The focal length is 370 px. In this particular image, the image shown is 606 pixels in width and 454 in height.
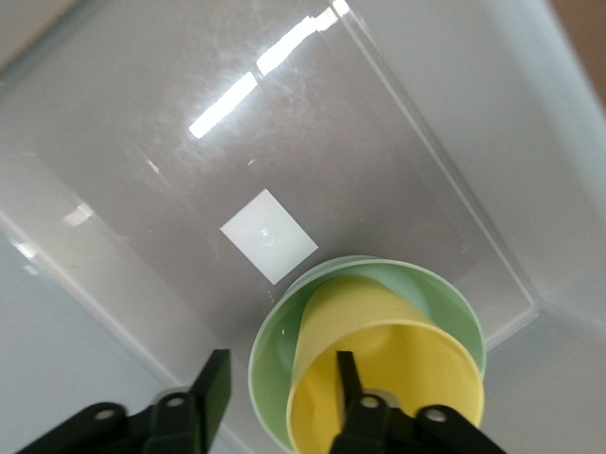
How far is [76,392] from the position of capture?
0.218 meters

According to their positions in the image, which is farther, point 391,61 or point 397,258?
point 397,258

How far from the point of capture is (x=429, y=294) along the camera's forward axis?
205 millimetres

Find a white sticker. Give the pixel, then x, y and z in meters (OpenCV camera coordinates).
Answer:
[269, 235], at (-0.021, 0.002, 0.209)

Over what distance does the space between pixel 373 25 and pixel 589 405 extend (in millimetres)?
218

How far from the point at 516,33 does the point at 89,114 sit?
0.228 metres

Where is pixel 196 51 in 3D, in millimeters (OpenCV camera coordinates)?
(-55, -91, 185)

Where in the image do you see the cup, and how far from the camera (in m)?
[398,365], 0.199 m

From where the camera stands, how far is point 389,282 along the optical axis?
216 mm

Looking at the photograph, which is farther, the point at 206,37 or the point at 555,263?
the point at 555,263

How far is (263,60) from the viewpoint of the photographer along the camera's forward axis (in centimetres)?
18.8

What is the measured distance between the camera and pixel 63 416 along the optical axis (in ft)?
0.725

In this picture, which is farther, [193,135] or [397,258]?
[397,258]

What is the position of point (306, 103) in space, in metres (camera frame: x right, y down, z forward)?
(0.000, -0.068, 0.194)

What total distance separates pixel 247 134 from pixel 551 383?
21.2 centimetres

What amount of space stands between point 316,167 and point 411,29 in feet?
0.283

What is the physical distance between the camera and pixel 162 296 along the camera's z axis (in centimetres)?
21.2

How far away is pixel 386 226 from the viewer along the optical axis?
0.213 meters

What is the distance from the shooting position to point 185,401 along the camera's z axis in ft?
0.379

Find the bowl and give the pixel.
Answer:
(273, 340)
